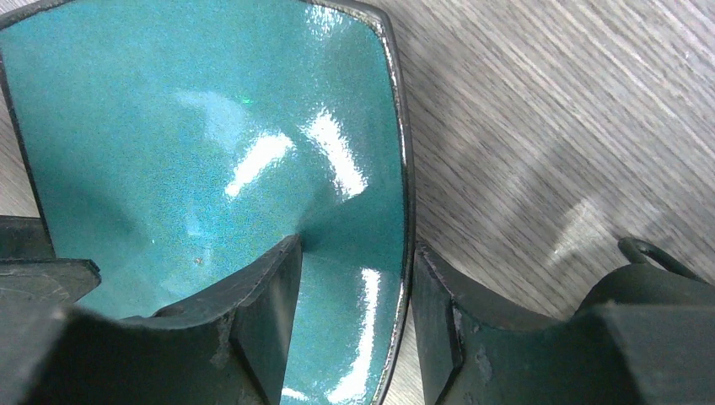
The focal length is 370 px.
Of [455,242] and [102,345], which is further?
[455,242]

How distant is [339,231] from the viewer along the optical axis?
14.4cm

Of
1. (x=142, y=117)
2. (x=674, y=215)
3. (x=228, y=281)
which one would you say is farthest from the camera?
(x=142, y=117)

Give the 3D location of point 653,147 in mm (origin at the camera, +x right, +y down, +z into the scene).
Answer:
(94, -18, 115)

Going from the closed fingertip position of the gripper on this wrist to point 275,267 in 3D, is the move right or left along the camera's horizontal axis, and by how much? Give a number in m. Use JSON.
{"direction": "left", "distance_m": 0.022}

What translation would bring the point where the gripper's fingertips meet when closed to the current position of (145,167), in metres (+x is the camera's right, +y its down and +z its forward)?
(-0.093, -0.033, 0.013)

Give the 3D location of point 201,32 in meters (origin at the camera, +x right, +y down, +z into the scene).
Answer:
(-0.058, -0.063, 0.133)

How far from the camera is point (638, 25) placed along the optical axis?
10.7 cm

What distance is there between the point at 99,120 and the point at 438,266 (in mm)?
158

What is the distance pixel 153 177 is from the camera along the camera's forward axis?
16.3 cm

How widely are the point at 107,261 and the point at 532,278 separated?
0.205m

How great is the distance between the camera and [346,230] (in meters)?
0.143

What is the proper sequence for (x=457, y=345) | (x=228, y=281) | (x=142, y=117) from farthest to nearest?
(x=142, y=117)
(x=228, y=281)
(x=457, y=345)

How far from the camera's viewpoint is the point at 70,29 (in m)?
0.150

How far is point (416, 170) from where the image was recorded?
5.46 inches

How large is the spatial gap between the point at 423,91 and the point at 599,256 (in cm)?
8.7

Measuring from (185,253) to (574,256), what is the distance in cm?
16.8

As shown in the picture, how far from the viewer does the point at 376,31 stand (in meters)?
0.117

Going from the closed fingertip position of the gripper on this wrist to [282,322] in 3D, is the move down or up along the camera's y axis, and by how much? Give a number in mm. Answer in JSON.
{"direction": "down", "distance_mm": 20}

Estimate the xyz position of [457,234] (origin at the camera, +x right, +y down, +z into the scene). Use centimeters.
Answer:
(3.8, 1.2, 14.3)

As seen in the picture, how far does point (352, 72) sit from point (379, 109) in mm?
15

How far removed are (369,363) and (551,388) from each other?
0.128 m

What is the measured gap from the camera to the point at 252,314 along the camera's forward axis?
0.268 feet

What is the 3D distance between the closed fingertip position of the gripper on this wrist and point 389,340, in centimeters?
4.4

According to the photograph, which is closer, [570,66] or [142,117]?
[570,66]

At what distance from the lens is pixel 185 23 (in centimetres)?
13.4
